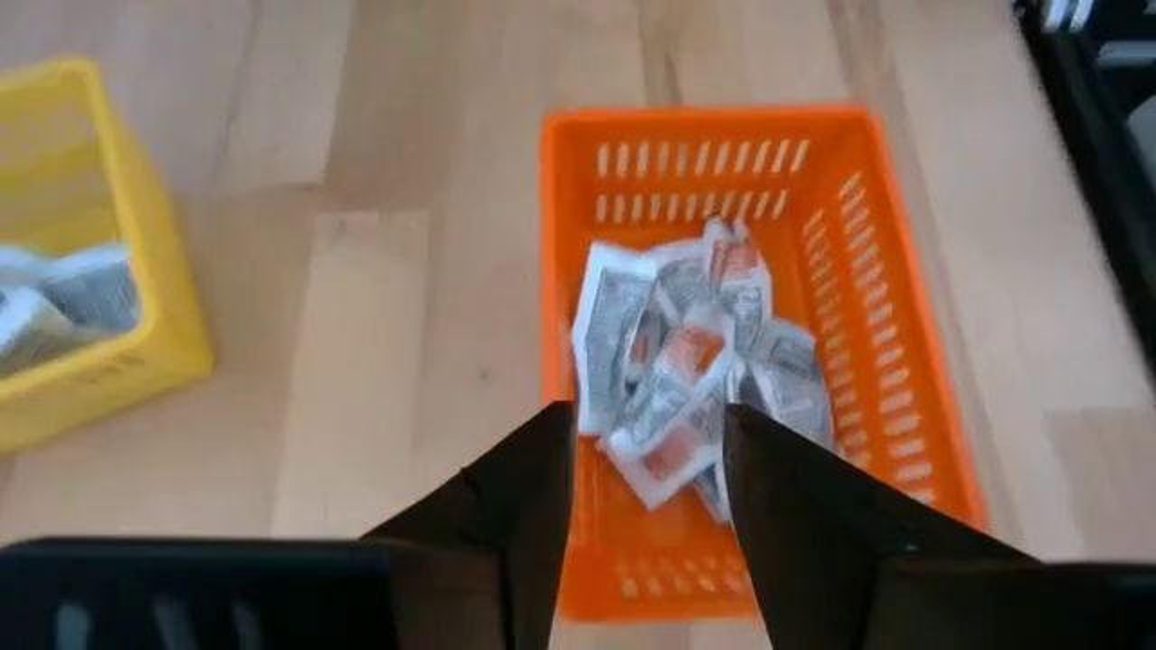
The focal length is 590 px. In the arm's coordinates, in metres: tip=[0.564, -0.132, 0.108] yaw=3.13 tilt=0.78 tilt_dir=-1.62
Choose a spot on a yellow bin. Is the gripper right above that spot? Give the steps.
Yellow bin: at (82, 188)
Spot straight below the gripper: (603, 508)
Gap right in the image ~ -0.202 m
Gap up in the image ~ 0.116 m
Image right, in the arm's axes = (cos(yaw), sin(yaw)) = (cos(3.13), sin(3.13)) = (-1.000, 0.012)
Image up, in the arm's axes = (-sin(yaw), cos(yaw)) = (-0.012, -1.000)
Move = gap right * image right + gap up * image up = -0.202 * (-1.000, 0.012) + 0.116 * (-0.012, -1.000) = (0.201, -0.118) m
Goal = tip + move = (0.564, -0.132) + (0.201, -0.118) = (0.765, -0.250) m
Length of the move = sqrt(0.201**2 + (-0.118)**2) = 0.233 m
Lined up (within 0.02 m)? 0.233 >= 0.02, so no
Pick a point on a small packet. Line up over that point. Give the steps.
Small packet: at (683, 380)
Spot straight below the gripper: (603, 508)
Gap right in the image ~ 0.027 m
Gap up in the image ~ 0.038 m
Image right, in the arm's axes = (cos(yaw), sin(yaw)) = (cos(3.13), sin(3.13)) = (-1.000, 0.012)
Image up, in the arm's axes = (-sin(yaw), cos(yaw)) = (-0.012, -1.000)
Move = gap right * image right + gap up * image up = 0.027 * (-1.000, 0.012) + 0.038 * (-0.012, -1.000) = (-0.027, -0.038) m
Goal = tip + move = (0.564, -0.132) + (-0.027, -0.038) = (0.537, -0.170) m
Length of the move = sqrt((-0.027)**2 + (-0.038)**2) = 0.047 m
Lined up already (within 0.02 m)? 0.047 >= 0.02, so no
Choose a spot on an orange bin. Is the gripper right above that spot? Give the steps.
Orange bin: at (647, 170)
Spot straight below the gripper: (603, 508)
Gap right in the image ~ 0.015 m
Gap up in the image ~ 0.111 m
Image right, in the arm's axes = (cos(yaw), sin(yaw)) = (cos(3.13), sin(3.13)) = (-1.000, 0.012)
Image up, in the arm's axes = (-sin(yaw), cos(yaw)) = (-0.012, -1.000)
Move = gap right * image right + gap up * image up = 0.015 * (-1.000, 0.012) + 0.111 * (-0.012, -1.000) = (-0.016, -0.111) m
Goal = tip + move = (0.564, -0.132) + (-0.016, -0.111) = (0.548, -0.243) m
Length of the move = sqrt((-0.016)**2 + (-0.111)**2) = 0.112 m
Lined up (within 0.02 m)? 0.112 >= 0.02, so no
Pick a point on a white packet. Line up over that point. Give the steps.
White packet: at (620, 269)
Spot straight below the gripper: (603, 508)
Gap right in the image ~ 0.004 m
Gap up in the image ~ 0.068 m
Image right, in the arm's axes = (cos(yaw), sin(yaw)) = (cos(3.13), sin(3.13)) = (-1.000, 0.012)
Image up, in the arm's axes = (-sin(yaw), cos(yaw)) = (-0.012, -1.000)
Move = gap right * image right + gap up * image up = 0.004 * (-1.000, 0.012) + 0.068 * (-0.012, -1.000) = (-0.005, -0.068) m
Goal = tip + move = (0.564, -0.132) + (-0.005, -0.068) = (0.559, -0.200) m
Length of the move = sqrt((-0.005)**2 + (-0.068)**2) = 0.068 m
Lined up already (within 0.02 m)? 0.068 >= 0.02, so no
